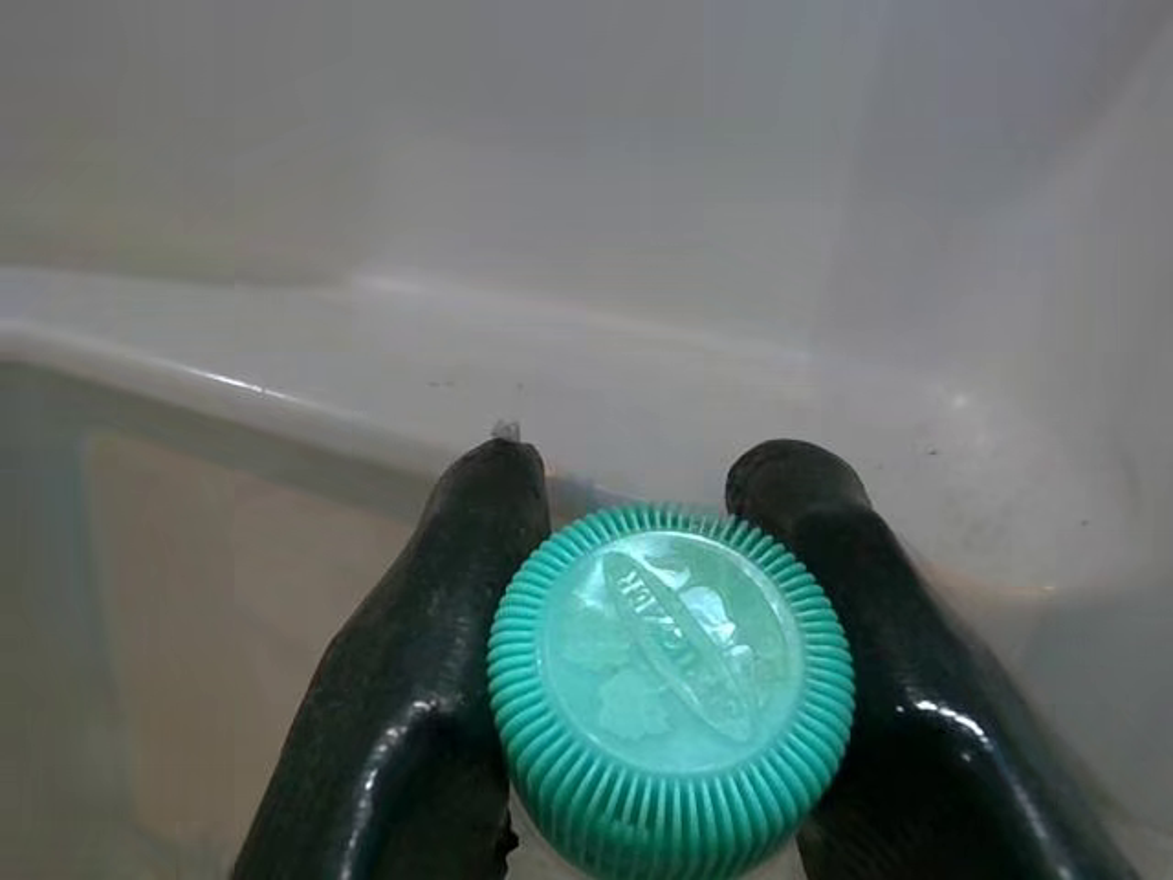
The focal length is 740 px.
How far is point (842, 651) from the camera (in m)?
0.063
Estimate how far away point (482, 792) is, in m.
0.064
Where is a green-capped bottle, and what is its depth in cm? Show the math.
Pixel: (671, 688)
Endpoints: (492, 693), (853, 693)
Size in the image = 853 - 492 = 361 px
Actual size: about 3.0 cm
Depth = focal length * actual size / size in the image = 740 * 3.0 / 361 = 6.1 cm
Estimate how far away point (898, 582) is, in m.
0.067
